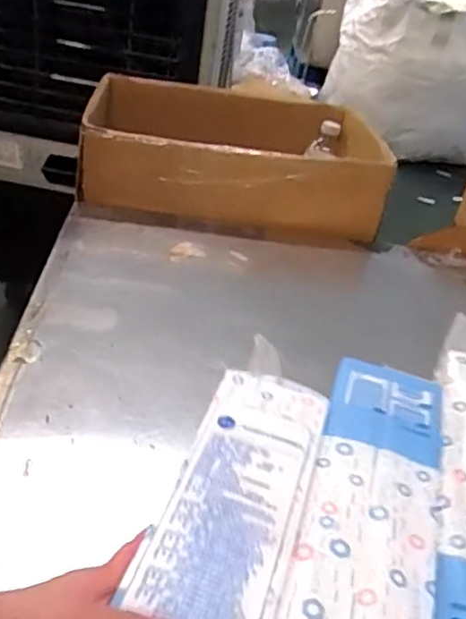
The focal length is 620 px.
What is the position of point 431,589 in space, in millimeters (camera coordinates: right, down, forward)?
(114, 162, 365)

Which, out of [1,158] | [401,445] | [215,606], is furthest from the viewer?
[1,158]

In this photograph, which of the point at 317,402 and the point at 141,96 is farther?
the point at 141,96

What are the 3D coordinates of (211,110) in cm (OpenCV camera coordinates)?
(-4.2, -39.0, 119.8)

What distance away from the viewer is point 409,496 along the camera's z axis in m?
0.415

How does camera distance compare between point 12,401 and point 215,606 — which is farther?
point 12,401

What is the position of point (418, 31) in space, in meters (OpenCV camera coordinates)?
(0.782, -1.176, 2.629)

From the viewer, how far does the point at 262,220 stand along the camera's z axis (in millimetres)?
1014

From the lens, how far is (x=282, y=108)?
1209 millimetres

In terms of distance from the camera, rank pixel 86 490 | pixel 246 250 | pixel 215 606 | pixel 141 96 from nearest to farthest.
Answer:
1. pixel 215 606
2. pixel 86 490
3. pixel 246 250
4. pixel 141 96

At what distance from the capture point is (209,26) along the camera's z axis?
4.399ft

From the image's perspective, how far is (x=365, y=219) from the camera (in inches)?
40.00

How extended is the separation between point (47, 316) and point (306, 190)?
1.510ft

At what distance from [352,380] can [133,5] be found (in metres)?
1.178

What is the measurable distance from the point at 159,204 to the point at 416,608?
0.755 m

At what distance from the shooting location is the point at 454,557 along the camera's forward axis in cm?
38.5

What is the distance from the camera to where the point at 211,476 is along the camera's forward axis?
1.316 feet

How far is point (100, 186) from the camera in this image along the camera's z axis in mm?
973

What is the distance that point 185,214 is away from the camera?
0.998 m

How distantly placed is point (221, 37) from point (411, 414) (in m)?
1.142

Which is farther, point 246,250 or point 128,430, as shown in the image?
point 246,250

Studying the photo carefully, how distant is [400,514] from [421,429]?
86 mm

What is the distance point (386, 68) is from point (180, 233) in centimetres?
210.5
